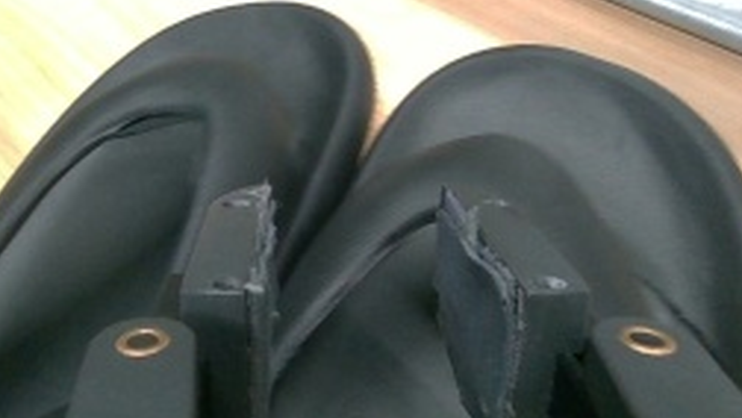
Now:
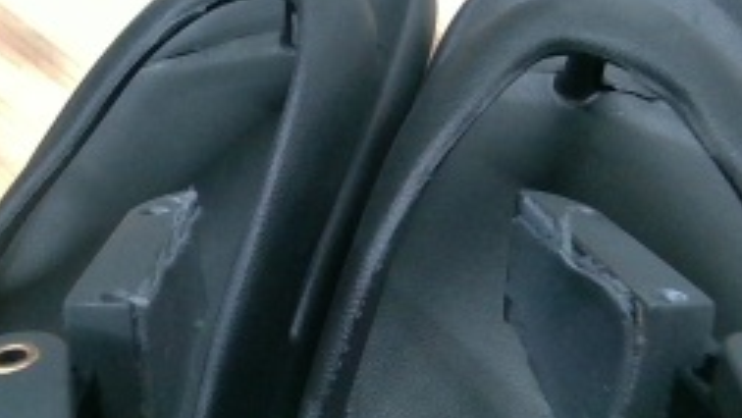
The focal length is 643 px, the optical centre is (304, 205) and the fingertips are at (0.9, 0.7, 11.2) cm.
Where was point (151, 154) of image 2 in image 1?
[75, 253]
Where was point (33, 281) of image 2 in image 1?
out of view
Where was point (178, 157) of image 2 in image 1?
[97, 258]
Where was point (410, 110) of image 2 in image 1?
[328, 221]
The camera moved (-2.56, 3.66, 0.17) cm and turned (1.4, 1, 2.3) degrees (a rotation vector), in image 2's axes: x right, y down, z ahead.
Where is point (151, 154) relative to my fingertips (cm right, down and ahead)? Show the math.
In image 1: (75, 253)
Lens distortion: small
Corrected for the turn = (75, 253) rotated by (-1.4, -1, -2.3) degrees = (64, 279)
Shift in y = 279 − 154 = 125 px
Pixels from centre = 279 − 205 = 74 px
Depth = (focal length × move down − pixels from centre × move ahead) / shift = (643 × 3.66 − 74 × 0.17) / 125 = (2353.38 − 12.58) / 125 = 2340.8 / 125 = 18.7 cm
Right of the camera = (x − centre x) × depth / focal length = (151 − 304) × 18.7 / 643 = -4.4 cm
Down from the camera = (y − centre y) × depth / focal length = (154 − 205) × 18.7 / 643 = -1.5 cm
Offset = (right, down, depth) − fingertips = (-4.4, -1.5, 18.7) − (0.9, 0.7, 11.2) = (-5.3, -2.2, 7.5) cm
If I closed now, would that point be between the fingertips? no
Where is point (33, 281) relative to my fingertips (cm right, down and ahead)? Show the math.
In image 1: out of view, so can't triangulate
Depth ≈ 18.4 cm
Right of the camera = (x − centre x) × depth / focal length = (33 − 304) × 18.4 / 643 = -7.8 cm
Down from the camera = (y − centre y) × depth / focal length = (281 − 205) × 18.4 / 643 = 2.2 cm
Offset = (right, down, depth) − fingertips = (-7.8, 2.2, 18.4) − (0.9, 0.7, 11.2) = (-8.7, 1.5, 7.2) cm
If I closed now, would that point be between the fingertips? no
